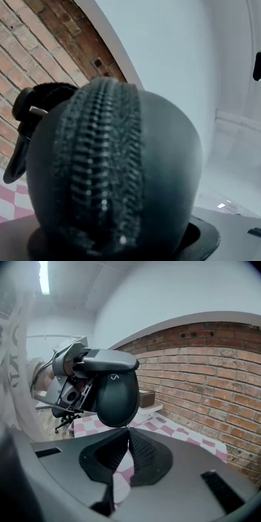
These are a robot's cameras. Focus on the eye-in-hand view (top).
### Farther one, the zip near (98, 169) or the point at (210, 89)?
the point at (210, 89)

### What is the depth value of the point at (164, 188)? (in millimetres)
62 mm

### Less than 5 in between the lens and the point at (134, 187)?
yes

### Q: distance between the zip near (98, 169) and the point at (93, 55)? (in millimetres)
551 mm

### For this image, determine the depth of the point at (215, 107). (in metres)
1.636 m

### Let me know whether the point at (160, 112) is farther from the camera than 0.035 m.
yes

